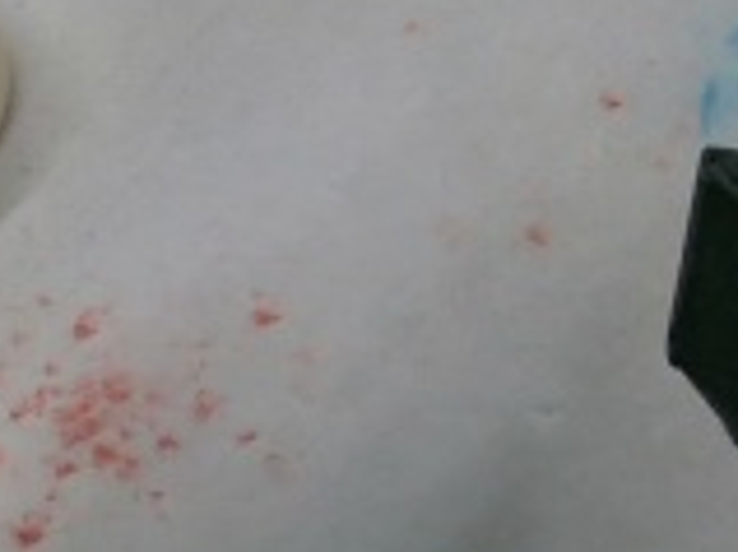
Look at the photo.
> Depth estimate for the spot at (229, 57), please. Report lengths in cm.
about 19.9 centimetres
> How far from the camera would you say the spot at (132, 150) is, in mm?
about 192 millimetres
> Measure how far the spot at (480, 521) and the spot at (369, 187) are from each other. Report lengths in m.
about 0.062 metres
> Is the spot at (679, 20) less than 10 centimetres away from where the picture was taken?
no
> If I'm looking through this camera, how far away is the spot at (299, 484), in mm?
about 151 millimetres
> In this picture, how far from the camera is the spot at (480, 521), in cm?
about 14.3 centimetres
